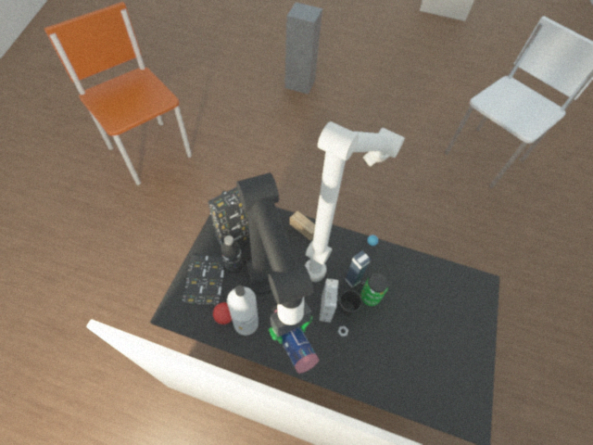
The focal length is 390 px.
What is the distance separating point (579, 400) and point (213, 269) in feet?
6.221

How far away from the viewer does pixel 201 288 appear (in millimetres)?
1460

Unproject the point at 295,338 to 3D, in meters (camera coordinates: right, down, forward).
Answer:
(-0.004, 0.336, 1.114)

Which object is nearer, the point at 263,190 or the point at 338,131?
the point at 338,131

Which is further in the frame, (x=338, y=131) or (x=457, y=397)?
(x=457, y=397)

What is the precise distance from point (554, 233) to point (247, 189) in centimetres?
229.4

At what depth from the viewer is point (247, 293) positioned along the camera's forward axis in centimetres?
118.1

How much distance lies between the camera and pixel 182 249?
7.346 ft

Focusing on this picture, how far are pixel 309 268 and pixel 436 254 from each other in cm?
113.8

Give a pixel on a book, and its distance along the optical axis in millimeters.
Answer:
(204, 280), 1478 millimeters

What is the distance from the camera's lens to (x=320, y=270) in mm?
1471

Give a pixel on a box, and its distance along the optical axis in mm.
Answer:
[357, 268], 1378 mm

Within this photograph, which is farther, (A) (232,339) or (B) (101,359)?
(B) (101,359)

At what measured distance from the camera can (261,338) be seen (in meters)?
1.381

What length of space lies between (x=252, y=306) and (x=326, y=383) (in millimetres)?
389

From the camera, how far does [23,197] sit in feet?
7.808

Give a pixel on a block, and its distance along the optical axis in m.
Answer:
[303,224], 1.582 m

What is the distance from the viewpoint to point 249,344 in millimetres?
1369

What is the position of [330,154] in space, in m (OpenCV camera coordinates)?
(0.079, -0.159, 0.899)

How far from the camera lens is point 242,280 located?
1496 millimetres
